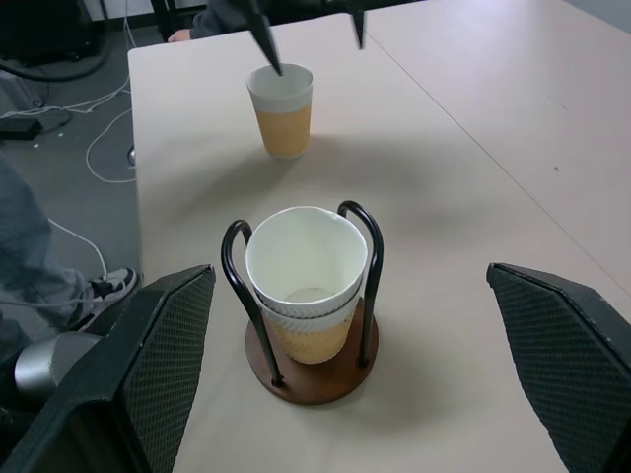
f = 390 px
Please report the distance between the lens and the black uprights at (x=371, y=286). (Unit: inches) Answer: About 8.4 inches
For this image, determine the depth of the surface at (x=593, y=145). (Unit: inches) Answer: About 18.1 inches
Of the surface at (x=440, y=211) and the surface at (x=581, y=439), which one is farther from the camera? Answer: The surface at (x=440, y=211)
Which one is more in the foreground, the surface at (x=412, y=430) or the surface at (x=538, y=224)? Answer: The surface at (x=412, y=430)
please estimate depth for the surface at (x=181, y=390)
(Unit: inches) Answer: About 3.1 inches
